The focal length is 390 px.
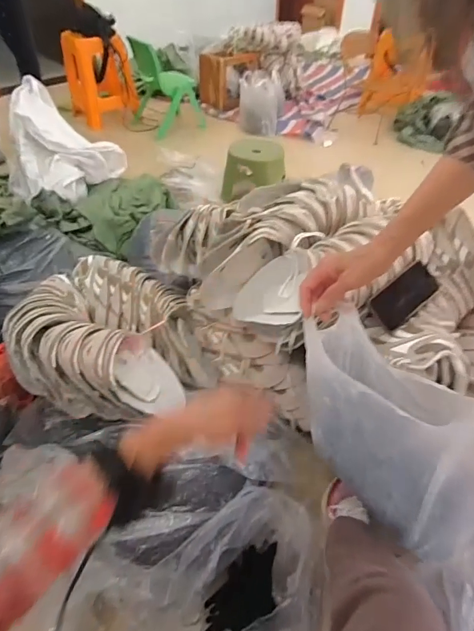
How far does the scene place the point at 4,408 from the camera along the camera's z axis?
0.952 meters

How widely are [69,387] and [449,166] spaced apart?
79.5cm

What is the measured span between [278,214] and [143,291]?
41.5cm

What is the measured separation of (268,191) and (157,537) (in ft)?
2.534

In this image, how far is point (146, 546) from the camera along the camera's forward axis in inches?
27.83

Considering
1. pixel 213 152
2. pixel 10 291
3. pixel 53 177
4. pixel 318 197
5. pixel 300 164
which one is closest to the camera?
pixel 318 197

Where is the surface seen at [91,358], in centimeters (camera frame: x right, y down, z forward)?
(-30.4, 8.8, 80.9)

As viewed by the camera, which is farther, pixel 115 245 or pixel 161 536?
pixel 115 245

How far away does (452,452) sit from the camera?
43.4cm

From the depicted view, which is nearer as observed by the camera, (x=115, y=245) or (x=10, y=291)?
(x=10, y=291)

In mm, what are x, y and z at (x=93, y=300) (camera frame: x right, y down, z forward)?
(-382, -41, 1025)

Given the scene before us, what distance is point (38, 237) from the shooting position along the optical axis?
4.437ft

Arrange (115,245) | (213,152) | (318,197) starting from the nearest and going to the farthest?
1. (318,197)
2. (115,245)
3. (213,152)

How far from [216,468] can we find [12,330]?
1.788 feet

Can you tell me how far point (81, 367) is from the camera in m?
0.799

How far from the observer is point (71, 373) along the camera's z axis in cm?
78.9

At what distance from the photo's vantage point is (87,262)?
3.470ft

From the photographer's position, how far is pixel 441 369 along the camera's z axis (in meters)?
0.693

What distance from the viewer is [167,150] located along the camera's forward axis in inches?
84.46

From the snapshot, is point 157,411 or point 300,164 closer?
point 157,411

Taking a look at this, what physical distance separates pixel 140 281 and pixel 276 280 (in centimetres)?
39.7

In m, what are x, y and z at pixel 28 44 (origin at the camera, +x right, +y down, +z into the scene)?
(-1.162, -1.514, 2.134)

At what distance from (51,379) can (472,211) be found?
226.0cm
